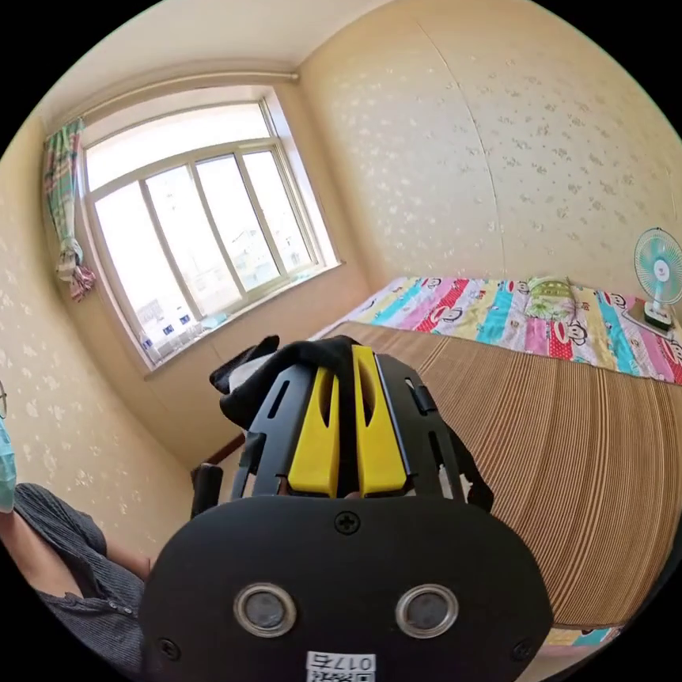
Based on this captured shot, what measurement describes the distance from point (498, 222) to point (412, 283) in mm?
782

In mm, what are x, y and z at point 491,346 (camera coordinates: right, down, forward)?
(623, 15, 794)

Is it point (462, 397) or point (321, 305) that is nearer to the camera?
point (462, 397)

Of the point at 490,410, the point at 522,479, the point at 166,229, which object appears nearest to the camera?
the point at 522,479

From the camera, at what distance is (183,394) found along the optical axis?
1347mm

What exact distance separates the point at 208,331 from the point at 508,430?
5.636ft

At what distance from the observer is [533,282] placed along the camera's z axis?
0.998 metres

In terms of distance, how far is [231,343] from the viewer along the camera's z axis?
1507mm

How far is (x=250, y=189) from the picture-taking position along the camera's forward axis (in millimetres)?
1562

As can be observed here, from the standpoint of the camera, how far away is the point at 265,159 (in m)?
1.609

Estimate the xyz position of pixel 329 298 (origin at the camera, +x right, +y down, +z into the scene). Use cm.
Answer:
(-10.0, -37.0, 192.0)

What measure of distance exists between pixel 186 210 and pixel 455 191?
1.925 meters

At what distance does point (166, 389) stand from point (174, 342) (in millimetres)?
337

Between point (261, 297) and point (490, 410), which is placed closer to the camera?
point (490, 410)

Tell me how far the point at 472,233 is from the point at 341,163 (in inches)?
51.31

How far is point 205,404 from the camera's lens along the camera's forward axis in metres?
1.449

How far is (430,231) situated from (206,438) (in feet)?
7.718

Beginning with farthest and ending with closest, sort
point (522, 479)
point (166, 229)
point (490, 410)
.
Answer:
point (166, 229), point (490, 410), point (522, 479)

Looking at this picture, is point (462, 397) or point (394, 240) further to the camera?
point (394, 240)

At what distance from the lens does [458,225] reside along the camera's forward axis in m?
1.288

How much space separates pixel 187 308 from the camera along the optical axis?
54.19 inches

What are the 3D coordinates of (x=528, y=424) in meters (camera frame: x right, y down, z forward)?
(0.533, 0.230, 0.464)

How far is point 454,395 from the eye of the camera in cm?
66.8
